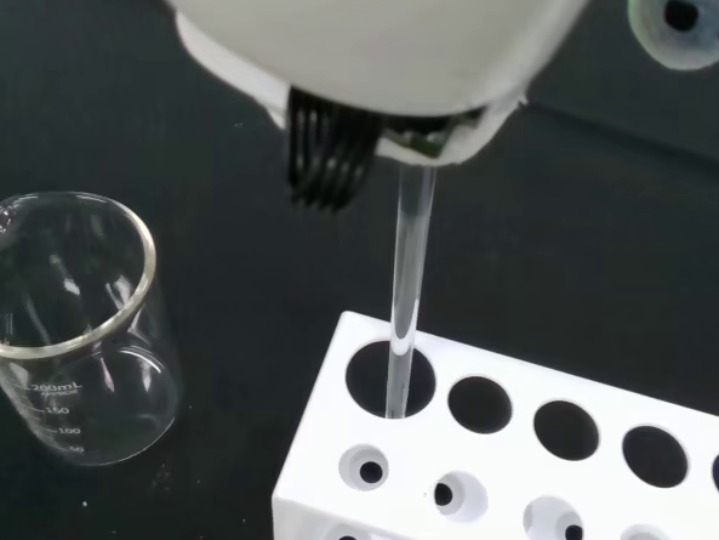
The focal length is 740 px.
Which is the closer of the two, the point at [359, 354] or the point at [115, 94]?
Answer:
the point at [359, 354]
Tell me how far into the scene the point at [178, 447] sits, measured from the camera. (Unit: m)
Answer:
0.315 metres
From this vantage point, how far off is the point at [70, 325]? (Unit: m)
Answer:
0.304 metres
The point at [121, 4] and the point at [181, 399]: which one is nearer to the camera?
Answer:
the point at [181, 399]
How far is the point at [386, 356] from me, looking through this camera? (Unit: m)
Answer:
0.259 metres
